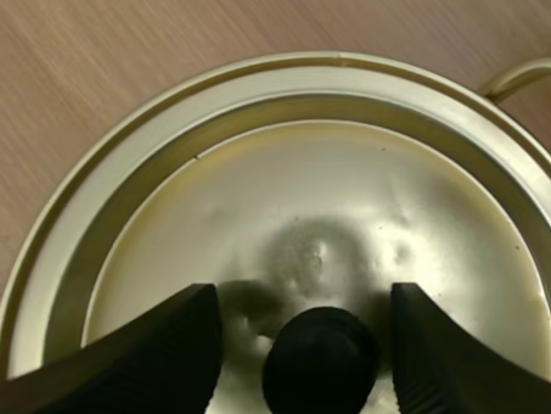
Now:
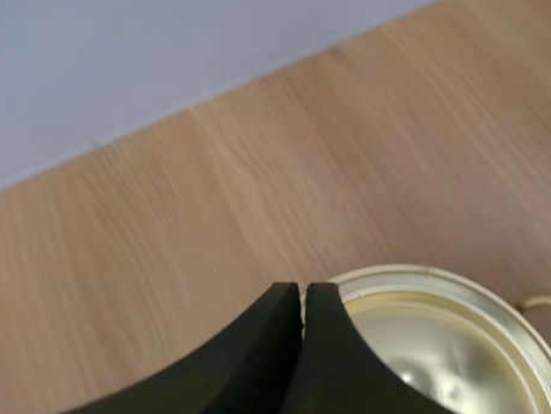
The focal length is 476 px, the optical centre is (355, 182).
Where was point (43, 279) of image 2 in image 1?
out of view
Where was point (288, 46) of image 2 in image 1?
out of view
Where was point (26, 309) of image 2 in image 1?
out of view
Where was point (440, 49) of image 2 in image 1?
out of view
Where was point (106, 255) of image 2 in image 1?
out of view
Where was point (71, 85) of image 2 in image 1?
out of view
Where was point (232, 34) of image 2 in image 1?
out of view
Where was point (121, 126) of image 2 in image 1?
out of view
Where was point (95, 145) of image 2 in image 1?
out of view
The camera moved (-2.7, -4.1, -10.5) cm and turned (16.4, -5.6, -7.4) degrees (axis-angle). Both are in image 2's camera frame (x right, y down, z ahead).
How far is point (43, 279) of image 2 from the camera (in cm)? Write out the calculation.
Same point in image 1: out of view, so can't triangulate
Depth by eye ≈ 33.1 cm
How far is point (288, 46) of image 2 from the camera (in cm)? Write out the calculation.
Same point in image 1: out of view, so can't triangulate
Depth by eye ≈ 39.8 cm
